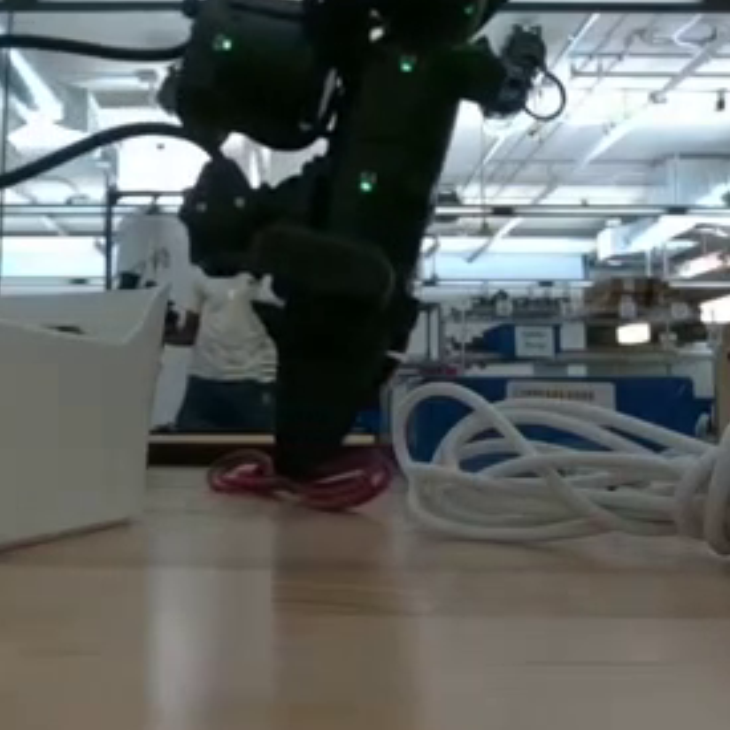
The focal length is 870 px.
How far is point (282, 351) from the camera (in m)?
0.374
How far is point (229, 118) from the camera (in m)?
0.425
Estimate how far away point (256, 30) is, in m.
0.408
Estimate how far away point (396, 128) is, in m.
0.394
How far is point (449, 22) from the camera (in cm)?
41.8
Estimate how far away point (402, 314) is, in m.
0.465
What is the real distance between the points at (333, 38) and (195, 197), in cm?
10.4
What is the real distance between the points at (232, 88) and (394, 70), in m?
0.076
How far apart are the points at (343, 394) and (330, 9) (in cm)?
18.3
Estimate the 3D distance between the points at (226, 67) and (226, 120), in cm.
2.9
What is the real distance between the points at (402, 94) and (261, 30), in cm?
7.4
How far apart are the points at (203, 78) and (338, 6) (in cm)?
7.1
